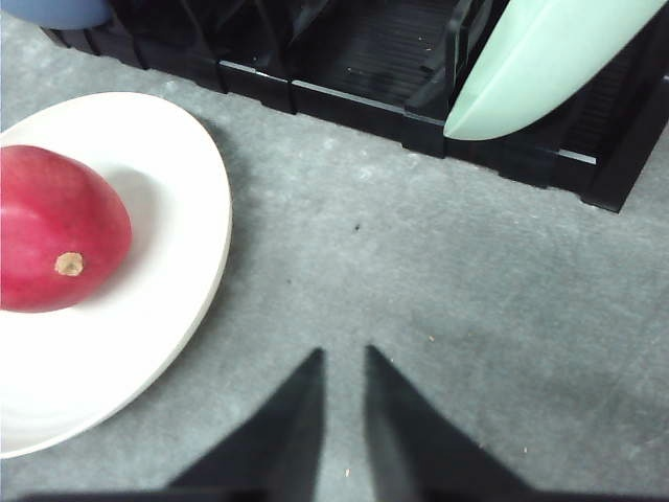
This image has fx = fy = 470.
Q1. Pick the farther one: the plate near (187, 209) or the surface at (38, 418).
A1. The plate near (187, 209)

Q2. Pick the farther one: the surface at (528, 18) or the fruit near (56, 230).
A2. The fruit near (56, 230)

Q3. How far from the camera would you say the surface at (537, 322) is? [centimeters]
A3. Approximately 19.7 centimeters

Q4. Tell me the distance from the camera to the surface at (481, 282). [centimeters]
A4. Approximately 20.9 centimeters

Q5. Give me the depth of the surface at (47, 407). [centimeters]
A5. Approximately 22.5 centimeters

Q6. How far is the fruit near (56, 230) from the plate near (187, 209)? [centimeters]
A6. Approximately 7.3 centimeters

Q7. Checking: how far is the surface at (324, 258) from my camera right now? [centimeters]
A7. Approximately 23.1 centimeters

